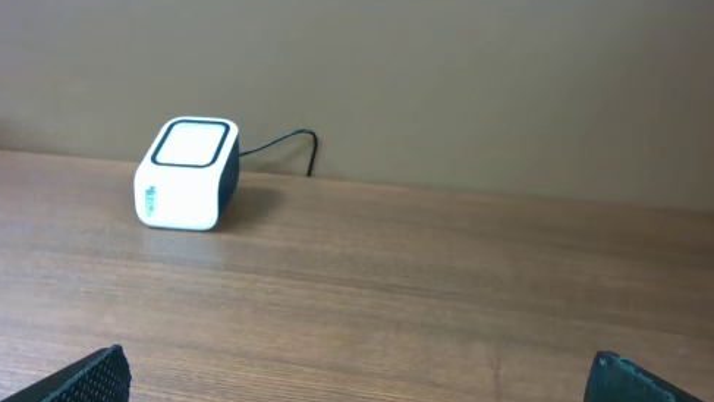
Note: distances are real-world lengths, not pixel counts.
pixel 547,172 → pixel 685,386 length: 0.314 m
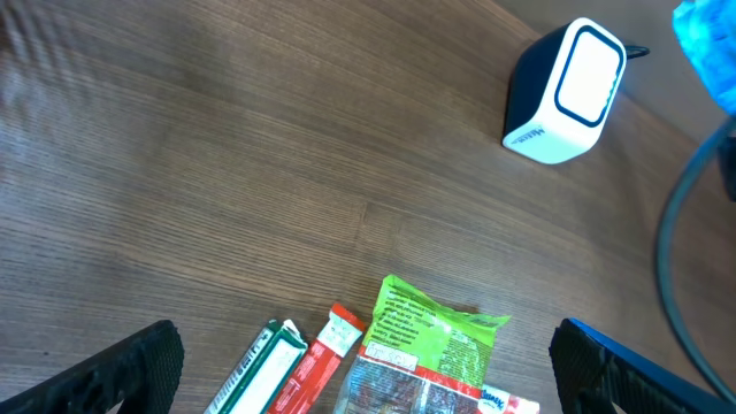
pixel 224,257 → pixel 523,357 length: 0.312 m
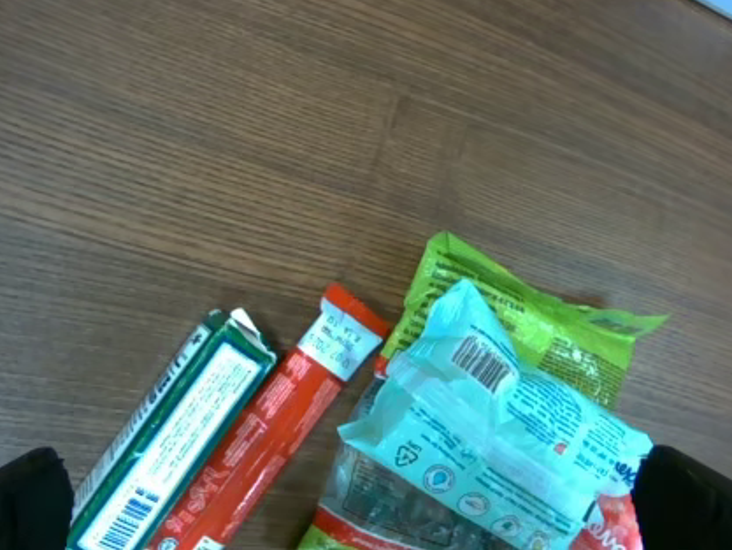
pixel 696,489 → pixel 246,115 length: 0.205 m
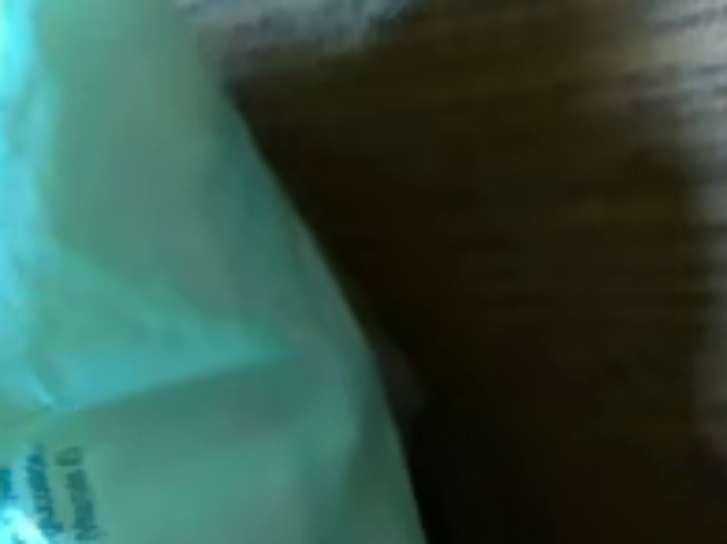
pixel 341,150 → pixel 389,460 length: 0.035 m
